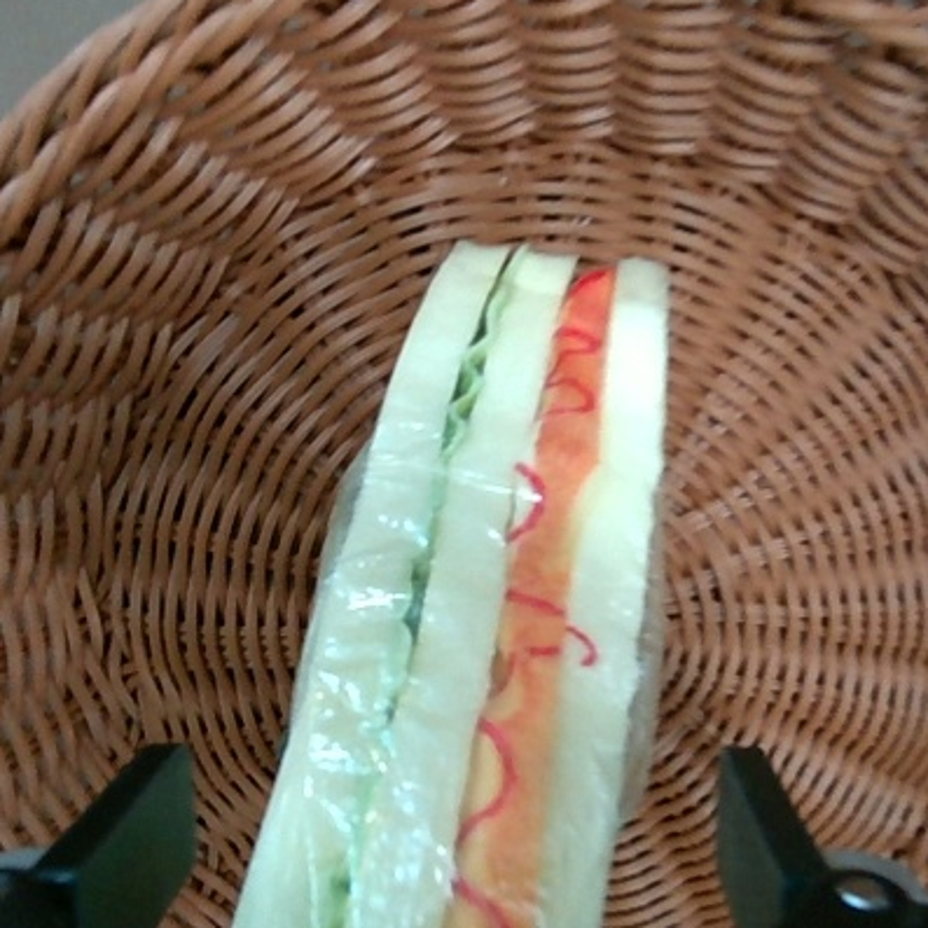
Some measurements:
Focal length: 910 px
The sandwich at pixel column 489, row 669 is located 0.036 m from the end effector's fingertips.
